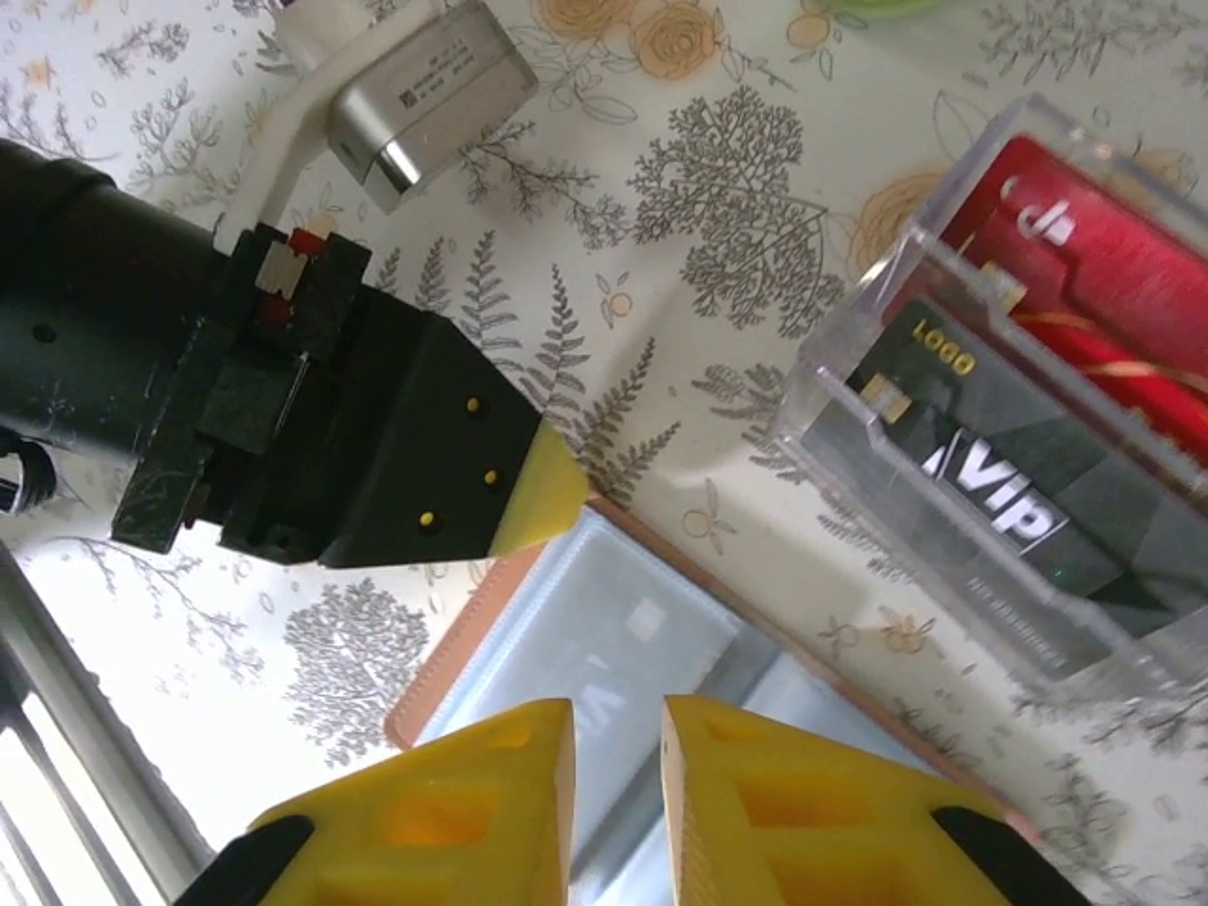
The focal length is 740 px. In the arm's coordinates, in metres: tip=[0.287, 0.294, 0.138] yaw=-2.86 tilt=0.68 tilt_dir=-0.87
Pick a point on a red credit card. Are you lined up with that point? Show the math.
Red credit card: pixel (1114, 293)
Going straight down, the gripper lands at: (746, 650)
Error right in the image ≈ 0.084 m
Error up in the image ≈ 0.075 m
Image right, in the arm's axes = (cos(yaw), sin(yaw)) = (cos(-2.86), sin(-2.86)) = (-0.961, -0.278)
Image up, in the arm's axes = (-sin(yaw), cos(yaw)) = (0.278, -0.961)
Move = error right × image right + error up × image up = 0.084 × (-0.961, -0.278) + 0.075 × (0.278, -0.961) = (-0.060, -0.095) m
Target = tip + move = (0.287, 0.294) + (-0.060, -0.095) = (0.227, 0.199) m
Distance to move = √((-0.060)² + (-0.095)²) = 0.112 m
Lined up (within 0.02 m)? 0.112 ≥ 0.02, so no
